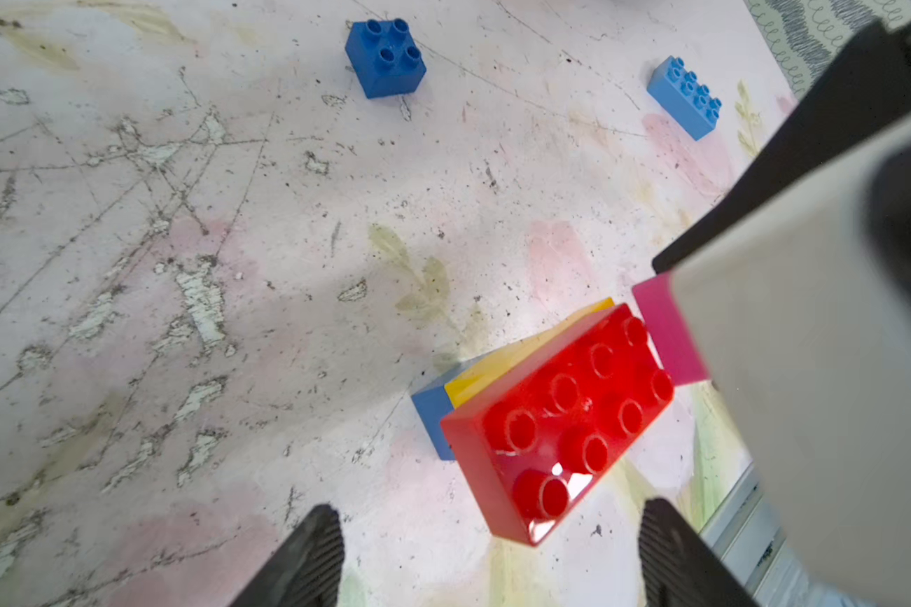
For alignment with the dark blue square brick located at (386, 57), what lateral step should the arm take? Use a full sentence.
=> To line the gripper up with the dark blue square brick located at (386, 57), it needs to move 2.2 in left.
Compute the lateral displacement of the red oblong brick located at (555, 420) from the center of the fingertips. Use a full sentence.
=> Measured sideways from the fingers, the position of the red oblong brick located at (555, 420) is 0.6 in right.
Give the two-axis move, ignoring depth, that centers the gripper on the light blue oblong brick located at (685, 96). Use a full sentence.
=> Relative to where the gripper currently aims, the light blue oblong brick located at (685, 96) lies 6.4 in right and 1.0 in up.
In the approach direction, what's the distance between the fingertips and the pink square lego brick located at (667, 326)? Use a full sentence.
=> The pink square lego brick located at (667, 326) lies ahead of the gripper tips, along the gripper axis, by 2.2 in.
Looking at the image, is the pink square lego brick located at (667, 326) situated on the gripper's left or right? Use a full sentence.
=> Relative to my fingers, the pink square lego brick located at (667, 326) is on my right.
